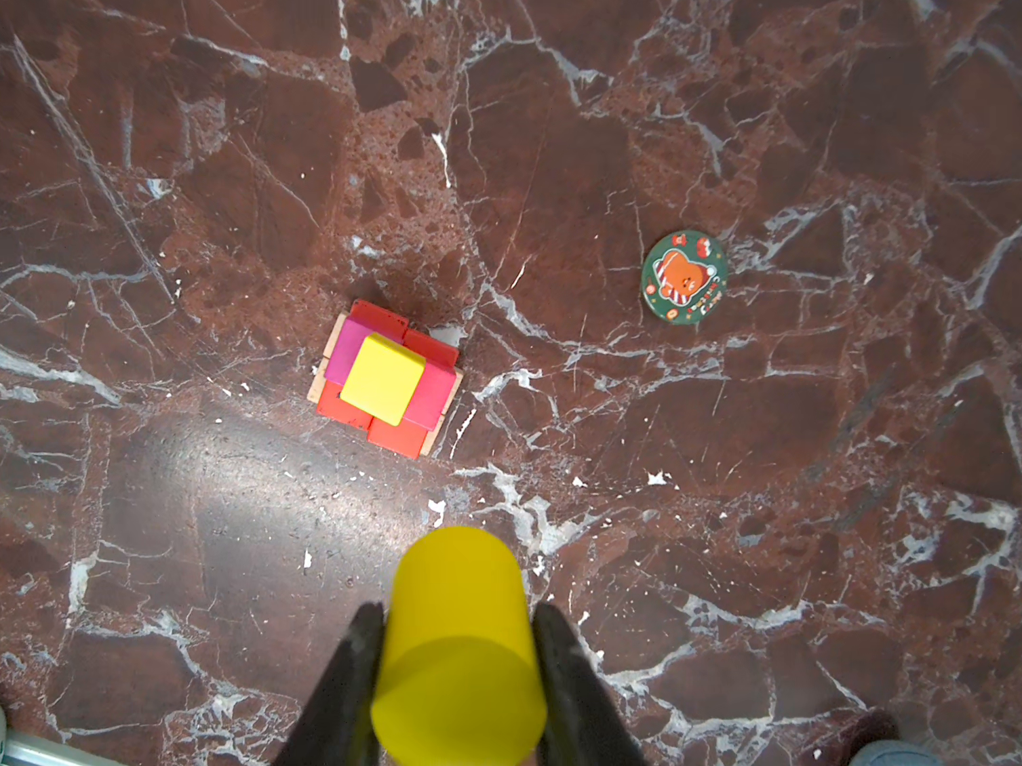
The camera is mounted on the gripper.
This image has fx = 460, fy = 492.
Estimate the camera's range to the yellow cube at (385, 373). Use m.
It's roughly 0.205 metres from the lens.
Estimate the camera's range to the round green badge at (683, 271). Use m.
It's roughly 0.260 metres from the lens.
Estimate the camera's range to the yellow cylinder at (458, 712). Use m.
It's roughly 0.076 metres from the lens.
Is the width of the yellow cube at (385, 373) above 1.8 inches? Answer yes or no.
No
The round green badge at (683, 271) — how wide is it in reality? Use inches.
Just about 1.9 inches.
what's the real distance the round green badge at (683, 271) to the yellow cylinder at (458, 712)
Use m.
It comes to 0.248 metres.
